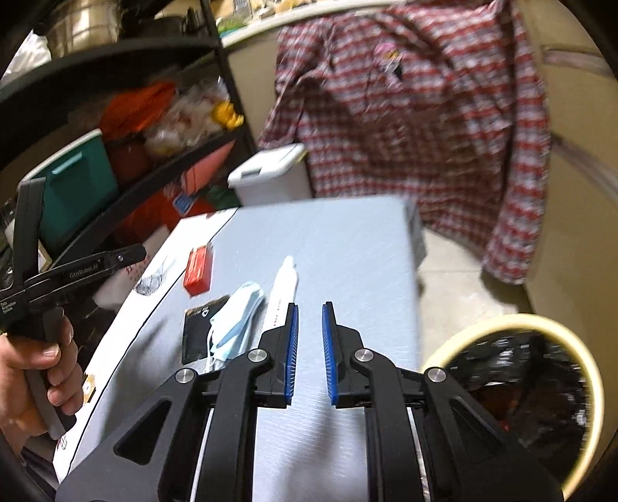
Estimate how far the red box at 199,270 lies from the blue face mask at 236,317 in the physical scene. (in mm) The distance is about 133 millimeters.
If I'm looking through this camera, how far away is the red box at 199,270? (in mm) About 320 millimeters.
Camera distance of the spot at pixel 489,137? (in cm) Somewhere near 33.6 centimeters.
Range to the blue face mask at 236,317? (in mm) About 226 millimeters.
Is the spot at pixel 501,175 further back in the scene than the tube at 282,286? Yes.
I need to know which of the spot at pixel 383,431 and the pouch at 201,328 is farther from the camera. The pouch at 201,328 lies farther out.
